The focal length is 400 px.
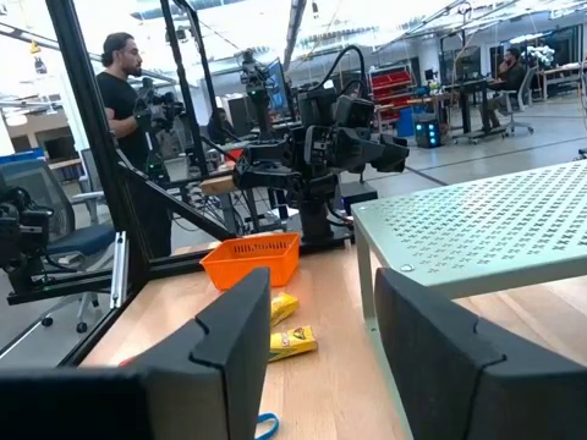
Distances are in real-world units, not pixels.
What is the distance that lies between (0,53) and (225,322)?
224.79 inches

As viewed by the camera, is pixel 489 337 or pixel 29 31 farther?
pixel 29 31

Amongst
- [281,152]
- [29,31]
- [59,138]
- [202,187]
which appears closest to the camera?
[281,152]

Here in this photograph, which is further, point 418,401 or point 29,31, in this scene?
point 29,31

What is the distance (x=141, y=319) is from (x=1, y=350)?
251.3cm

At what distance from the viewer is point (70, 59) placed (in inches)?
26.55

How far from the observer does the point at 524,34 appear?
16.731 feet

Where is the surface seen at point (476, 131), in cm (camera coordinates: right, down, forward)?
(274.1, -132.9, 594.1)

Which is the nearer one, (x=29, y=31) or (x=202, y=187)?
(x=202, y=187)

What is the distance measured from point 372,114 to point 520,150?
4.950 meters

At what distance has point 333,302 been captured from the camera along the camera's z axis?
0.551 metres

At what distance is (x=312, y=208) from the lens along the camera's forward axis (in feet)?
2.487

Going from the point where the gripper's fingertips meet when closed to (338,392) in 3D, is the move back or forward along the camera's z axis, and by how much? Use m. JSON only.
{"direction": "forward", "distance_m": 0.269}

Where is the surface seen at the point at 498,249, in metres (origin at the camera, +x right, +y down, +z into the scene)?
(0.135, 0.020, 0.263)

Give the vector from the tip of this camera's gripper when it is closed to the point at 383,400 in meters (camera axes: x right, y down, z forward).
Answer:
(0.071, 0.144, 0.247)

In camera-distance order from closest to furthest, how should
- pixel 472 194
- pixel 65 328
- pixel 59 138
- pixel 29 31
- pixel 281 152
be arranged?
pixel 472 194
pixel 281 152
pixel 65 328
pixel 29 31
pixel 59 138

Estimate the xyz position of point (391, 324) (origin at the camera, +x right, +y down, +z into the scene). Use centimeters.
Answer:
(2.3, 2.5, 9.4)

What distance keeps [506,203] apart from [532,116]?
255.64 inches

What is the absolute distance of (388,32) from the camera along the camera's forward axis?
16.978 ft

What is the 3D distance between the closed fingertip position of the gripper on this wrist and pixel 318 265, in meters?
0.580

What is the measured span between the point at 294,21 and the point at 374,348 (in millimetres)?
5159

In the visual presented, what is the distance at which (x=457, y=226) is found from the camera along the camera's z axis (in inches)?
12.66

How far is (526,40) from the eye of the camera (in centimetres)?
502.8

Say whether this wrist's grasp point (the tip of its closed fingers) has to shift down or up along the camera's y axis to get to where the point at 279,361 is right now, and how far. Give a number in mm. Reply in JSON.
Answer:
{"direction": "down", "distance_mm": 140}

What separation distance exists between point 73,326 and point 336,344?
266.6 centimetres

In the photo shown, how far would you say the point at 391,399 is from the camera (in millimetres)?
357

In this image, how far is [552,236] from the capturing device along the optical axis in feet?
0.873
